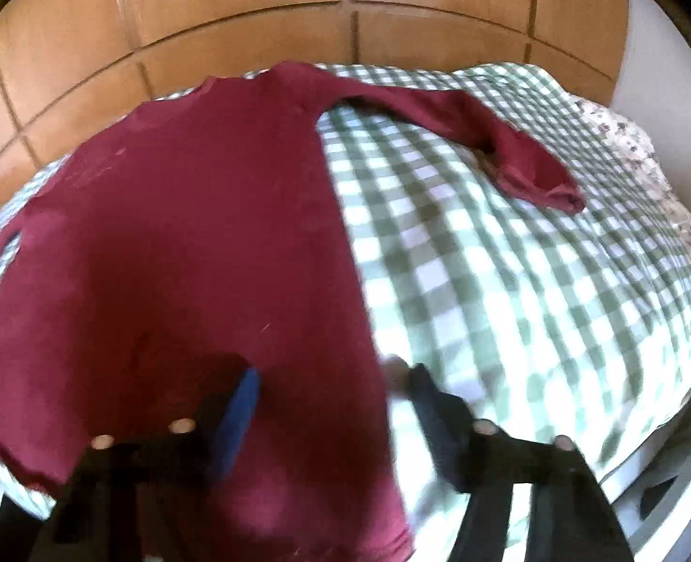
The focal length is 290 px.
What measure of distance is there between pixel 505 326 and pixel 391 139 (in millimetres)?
190

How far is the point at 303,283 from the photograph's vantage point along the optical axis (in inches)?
5.77

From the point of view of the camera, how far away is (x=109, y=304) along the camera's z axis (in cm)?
13.7

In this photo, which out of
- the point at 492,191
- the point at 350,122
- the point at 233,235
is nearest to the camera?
the point at 233,235

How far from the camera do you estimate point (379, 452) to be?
0.10 metres

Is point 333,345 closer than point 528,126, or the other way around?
point 333,345

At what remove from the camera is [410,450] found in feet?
0.34

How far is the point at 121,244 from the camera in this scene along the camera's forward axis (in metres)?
0.16

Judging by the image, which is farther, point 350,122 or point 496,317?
point 350,122

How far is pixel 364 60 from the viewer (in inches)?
17.26

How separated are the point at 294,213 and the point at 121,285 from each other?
120mm

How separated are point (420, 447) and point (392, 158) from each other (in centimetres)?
20.2

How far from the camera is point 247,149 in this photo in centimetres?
21.9

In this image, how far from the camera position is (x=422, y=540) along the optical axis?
0.08 m

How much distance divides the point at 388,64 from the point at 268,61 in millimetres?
225

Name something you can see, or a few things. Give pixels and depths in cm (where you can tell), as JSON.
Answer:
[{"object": "floral pillow", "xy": [631, 137]}, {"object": "wooden panelled wall", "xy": [237, 27]}, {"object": "shirt", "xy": [189, 246], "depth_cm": 15.9}]

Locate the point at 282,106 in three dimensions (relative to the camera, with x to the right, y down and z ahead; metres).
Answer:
(-0.063, -0.184, 0.262)

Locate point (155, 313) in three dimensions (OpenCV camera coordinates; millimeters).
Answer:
(-103, 16, 134)
